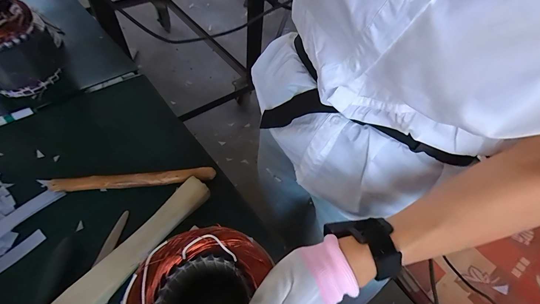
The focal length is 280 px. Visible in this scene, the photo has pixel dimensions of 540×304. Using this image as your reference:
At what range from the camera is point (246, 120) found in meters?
1.535

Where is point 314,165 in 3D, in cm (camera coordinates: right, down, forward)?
(5.8, 1.7, 36.6)

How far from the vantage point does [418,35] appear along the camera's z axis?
0.592ft

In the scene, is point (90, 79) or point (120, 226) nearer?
point (120, 226)

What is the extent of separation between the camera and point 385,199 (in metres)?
0.342

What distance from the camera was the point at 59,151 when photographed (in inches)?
21.72

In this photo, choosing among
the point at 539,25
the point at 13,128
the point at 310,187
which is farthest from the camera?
the point at 13,128

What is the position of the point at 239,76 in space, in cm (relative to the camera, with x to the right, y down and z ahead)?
(-17.0, -42.7, 160.5)

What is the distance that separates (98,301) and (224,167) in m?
1.021

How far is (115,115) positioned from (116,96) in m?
0.045

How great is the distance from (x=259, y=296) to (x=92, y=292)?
9.32 inches

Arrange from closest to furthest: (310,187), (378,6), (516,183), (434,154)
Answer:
(378,6) → (516,183) → (434,154) → (310,187)

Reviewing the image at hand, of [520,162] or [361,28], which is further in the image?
[520,162]

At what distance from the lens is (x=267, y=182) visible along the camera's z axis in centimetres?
55.4

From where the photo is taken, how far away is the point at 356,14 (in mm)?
198

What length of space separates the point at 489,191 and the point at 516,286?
563mm

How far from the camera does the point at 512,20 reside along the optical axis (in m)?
0.147

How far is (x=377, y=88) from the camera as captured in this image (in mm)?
265

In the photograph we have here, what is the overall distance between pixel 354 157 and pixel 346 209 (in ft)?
0.253

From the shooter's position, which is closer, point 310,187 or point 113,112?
point 310,187

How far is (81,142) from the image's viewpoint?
0.576 meters

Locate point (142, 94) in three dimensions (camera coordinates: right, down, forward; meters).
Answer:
(-0.282, -0.126, 0.626)

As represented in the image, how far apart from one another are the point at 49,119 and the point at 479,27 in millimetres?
629
